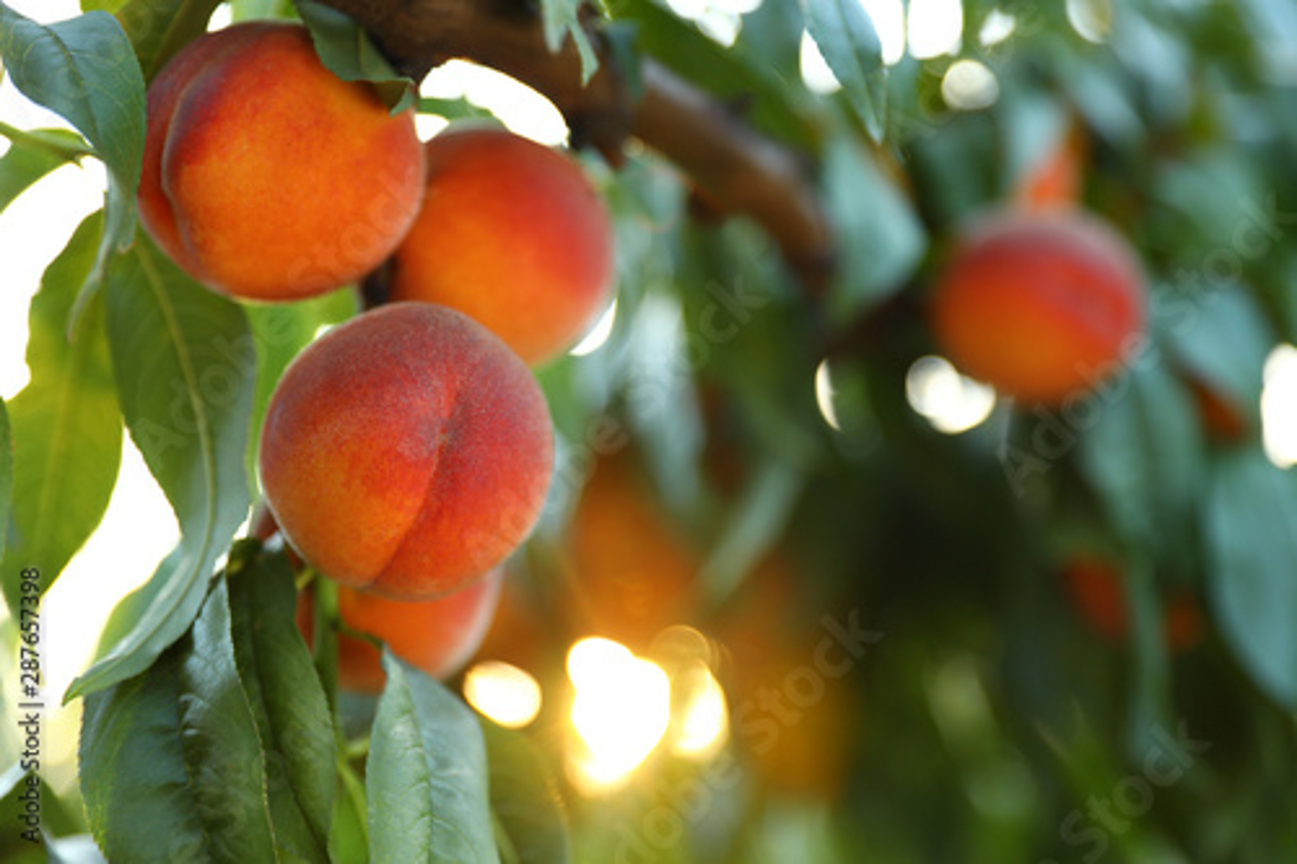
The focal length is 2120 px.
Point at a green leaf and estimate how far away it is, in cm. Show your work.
Pixel: (177, 439)
Edges: (136, 673), (182, 273)
Size in the image = √((182 − 136)² + (673 − 273)²) = 403 px
True size ≈ 10.6 cm
Depth = focal length × true size ÷ size in the image = 2120 × 10.6 ÷ 403 = 55.8 cm
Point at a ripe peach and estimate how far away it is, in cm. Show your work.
Pixel: (405, 452)
Edges: (312, 564), (499, 341)
Size in the image = √((499 − 312)² + (564 − 341)²) = 291 px
True size ≈ 7.3 cm
Depth = focal length × true size ÷ size in the image = 2120 × 7.3 ÷ 291 = 53.2 cm
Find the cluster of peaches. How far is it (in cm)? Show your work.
Pixel: (405, 369)
Edges: (276, 27), (483, 634)
Size in the image = √((483 − 276)² + (634 − 27)²) = 641 px
True size ≈ 16.3 cm
Depth = focal length × true size ÷ size in the image = 2120 × 16.3 ÷ 641 = 53.9 cm
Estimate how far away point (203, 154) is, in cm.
52.6
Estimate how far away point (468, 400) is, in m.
0.538
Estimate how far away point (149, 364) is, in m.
0.564
